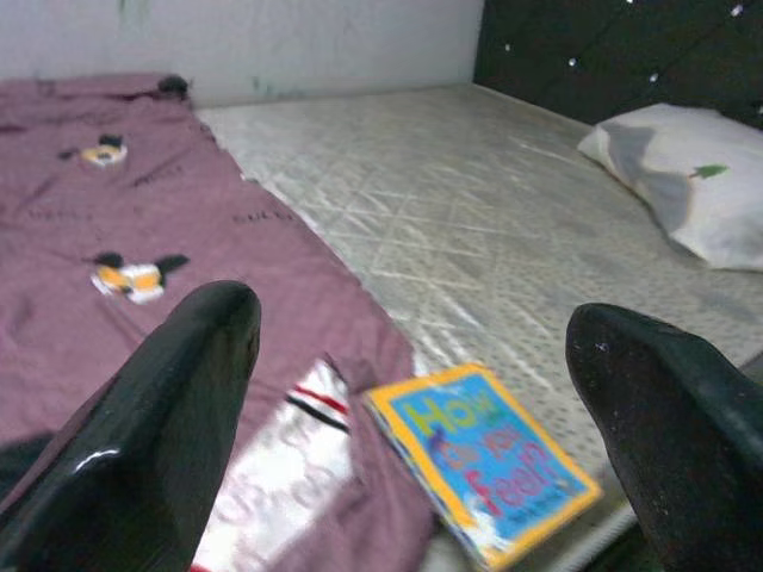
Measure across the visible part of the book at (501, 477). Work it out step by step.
Physical span ≈ 18.0 cm
Edges: (426, 376), (546, 537)
Span in pixels = √((546 - 426)² + (537 - 376)²) = 201 px
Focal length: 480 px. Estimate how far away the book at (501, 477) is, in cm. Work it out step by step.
Distance = focal length × physical span / span in pixels = 480 × 18.0 / 201 = 43.0 cm
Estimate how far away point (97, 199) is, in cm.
80.3
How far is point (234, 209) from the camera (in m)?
0.810
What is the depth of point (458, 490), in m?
0.404
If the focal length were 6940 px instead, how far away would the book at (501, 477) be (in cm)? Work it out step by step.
Distance = focal length × physical span / span in pixels = 6940 × 18.0 / 201 = 621.5 cm
